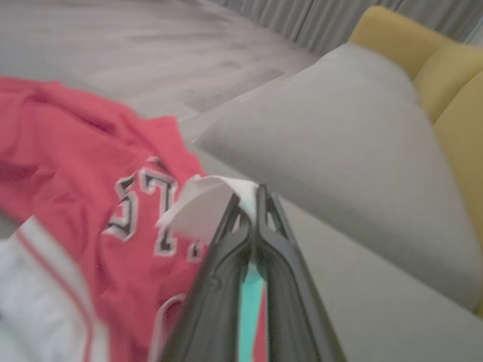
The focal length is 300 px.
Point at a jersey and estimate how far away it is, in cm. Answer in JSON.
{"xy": [83, 168], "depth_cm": 23.1}
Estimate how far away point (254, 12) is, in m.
3.47
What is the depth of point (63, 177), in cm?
21.7
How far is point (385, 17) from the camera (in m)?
2.32
